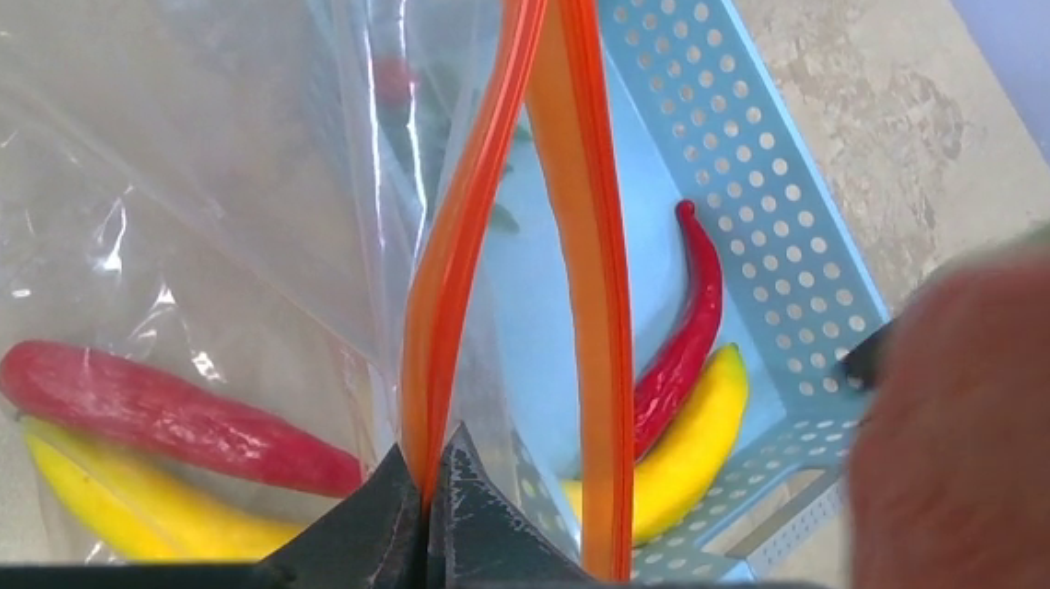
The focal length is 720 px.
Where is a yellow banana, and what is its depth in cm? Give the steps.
Pixel: (680, 466)
Endpoints: (668, 433), (719, 468)
Apparent size = √((719 - 668)² + (468 - 433)²) = 62 px
Real size ≈ 3.0 cm
Depth = focal length × real size / apparent size = 720 × 3.0 / 62 = 34.8 cm
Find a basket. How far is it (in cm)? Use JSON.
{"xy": [706, 133], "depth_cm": 39.2}
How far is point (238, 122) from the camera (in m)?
0.33
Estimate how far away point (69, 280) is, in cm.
29.0
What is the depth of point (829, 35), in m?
0.52
